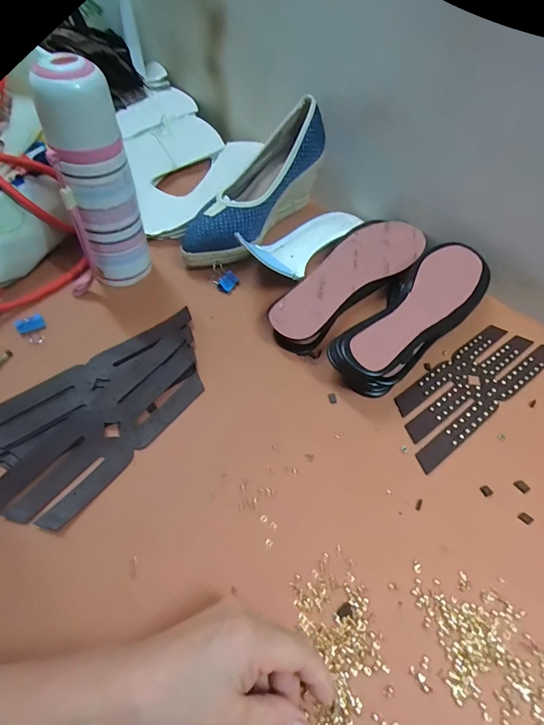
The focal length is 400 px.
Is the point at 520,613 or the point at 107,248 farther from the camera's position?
the point at 107,248

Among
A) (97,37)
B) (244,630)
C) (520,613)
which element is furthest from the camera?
(97,37)

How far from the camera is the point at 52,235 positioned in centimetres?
44.0

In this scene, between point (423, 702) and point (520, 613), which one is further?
point (520, 613)

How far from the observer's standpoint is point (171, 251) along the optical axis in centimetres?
47.4

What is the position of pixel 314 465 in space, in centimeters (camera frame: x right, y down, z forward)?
(3.7, 9.0, 34.7)

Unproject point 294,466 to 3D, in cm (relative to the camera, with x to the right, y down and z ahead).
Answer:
(1.9, 9.0, 34.7)

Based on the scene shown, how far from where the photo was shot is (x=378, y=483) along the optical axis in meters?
0.34

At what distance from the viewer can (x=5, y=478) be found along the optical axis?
321mm

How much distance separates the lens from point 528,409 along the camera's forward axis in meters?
0.39

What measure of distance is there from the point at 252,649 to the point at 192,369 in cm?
23.9

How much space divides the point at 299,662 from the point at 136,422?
0.22 m

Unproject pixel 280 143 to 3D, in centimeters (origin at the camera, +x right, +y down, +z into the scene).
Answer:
(1.0, -26.2, 47.8)

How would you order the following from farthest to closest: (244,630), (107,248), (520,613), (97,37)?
(97,37) > (107,248) > (520,613) > (244,630)

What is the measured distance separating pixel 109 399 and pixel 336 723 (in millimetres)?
292

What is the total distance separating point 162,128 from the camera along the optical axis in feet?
1.85

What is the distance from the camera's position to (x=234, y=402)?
1.239ft

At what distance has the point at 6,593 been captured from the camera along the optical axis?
10.95 inches

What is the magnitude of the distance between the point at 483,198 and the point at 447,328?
0.20 m

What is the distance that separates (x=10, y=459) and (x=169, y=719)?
0.759 ft

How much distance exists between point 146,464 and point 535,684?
319 millimetres

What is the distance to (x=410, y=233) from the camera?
49.8cm

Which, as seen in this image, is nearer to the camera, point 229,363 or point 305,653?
point 305,653
